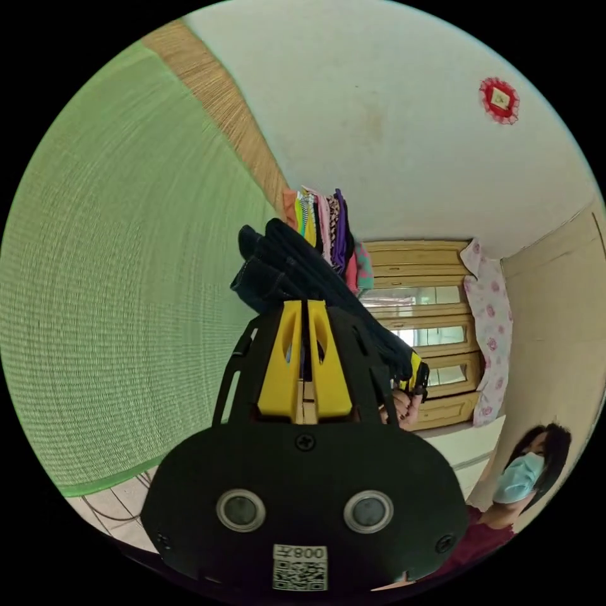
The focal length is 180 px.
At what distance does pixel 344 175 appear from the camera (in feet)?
3.493

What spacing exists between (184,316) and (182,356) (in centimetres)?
8.6

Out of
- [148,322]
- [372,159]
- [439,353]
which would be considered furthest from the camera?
[439,353]

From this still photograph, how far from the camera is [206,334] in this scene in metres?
0.390

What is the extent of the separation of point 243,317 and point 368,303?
65.24 inches

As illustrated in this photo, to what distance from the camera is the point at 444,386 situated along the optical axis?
152.2 cm

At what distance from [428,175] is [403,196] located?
11.47 inches

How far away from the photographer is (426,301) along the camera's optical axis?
1.737 m

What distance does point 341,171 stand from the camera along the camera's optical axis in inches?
40.66

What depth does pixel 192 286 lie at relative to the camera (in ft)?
1.174

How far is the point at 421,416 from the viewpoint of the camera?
1.553m

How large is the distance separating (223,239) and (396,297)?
6.127 ft

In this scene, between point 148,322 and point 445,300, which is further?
point 445,300

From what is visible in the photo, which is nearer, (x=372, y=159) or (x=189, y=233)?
(x=189, y=233)

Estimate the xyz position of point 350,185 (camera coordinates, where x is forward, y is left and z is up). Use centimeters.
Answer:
(115.6, -34.7, 95.3)

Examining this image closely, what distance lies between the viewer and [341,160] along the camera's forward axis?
931 millimetres

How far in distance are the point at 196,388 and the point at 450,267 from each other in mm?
2417

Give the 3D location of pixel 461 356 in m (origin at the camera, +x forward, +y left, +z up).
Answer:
(1.546, -1.810, -0.538)

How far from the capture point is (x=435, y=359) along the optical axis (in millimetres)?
1643

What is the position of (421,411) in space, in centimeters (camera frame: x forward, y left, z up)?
(155.9, -130.7, -114.5)

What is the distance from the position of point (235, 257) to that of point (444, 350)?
2188 millimetres

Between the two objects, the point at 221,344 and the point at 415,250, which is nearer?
the point at 221,344

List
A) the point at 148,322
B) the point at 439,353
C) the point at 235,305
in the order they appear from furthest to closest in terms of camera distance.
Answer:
the point at 439,353, the point at 235,305, the point at 148,322
